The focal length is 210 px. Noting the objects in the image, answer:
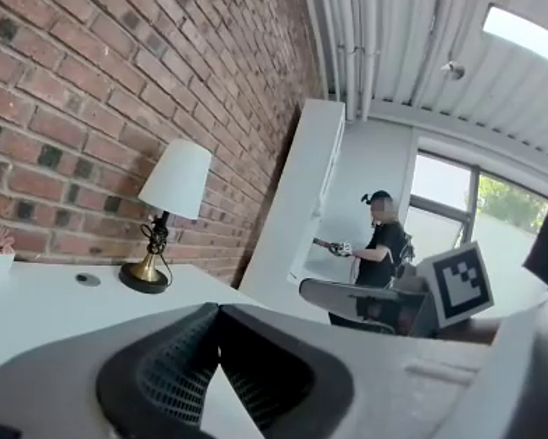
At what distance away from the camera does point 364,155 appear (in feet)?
8.444

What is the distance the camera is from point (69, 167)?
287mm

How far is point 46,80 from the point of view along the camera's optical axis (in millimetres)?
185

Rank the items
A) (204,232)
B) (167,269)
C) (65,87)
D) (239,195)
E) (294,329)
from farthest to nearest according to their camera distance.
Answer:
(239,195) → (204,232) → (167,269) → (65,87) → (294,329)

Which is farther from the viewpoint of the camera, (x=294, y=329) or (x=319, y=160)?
(x=319, y=160)

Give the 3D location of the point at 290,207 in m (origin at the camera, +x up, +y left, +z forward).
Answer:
(0.071, -0.098, 1.289)

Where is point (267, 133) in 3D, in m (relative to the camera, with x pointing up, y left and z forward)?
(0.469, 0.021, 1.106)

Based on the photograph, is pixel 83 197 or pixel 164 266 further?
pixel 164 266

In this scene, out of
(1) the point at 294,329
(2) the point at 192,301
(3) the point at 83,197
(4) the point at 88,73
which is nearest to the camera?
(1) the point at 294,329

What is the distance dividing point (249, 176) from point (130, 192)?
667 millimetres

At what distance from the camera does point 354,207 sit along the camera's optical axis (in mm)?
2530

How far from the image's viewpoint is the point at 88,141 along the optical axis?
1.016ft

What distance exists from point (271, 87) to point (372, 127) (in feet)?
6.932

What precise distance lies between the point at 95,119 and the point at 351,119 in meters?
2.844

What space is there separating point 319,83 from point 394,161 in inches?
54.62

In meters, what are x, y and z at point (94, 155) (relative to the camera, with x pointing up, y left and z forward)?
(0.136, 0.378, 0.333)

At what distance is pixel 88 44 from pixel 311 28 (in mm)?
1663

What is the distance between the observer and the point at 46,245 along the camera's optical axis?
11.04 inches

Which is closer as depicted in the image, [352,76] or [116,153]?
[116,153]

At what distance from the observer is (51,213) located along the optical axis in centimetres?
27.6

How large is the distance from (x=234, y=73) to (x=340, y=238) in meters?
2.179

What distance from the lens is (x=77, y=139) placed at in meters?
0.286

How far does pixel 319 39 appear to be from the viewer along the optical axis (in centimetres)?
145.5
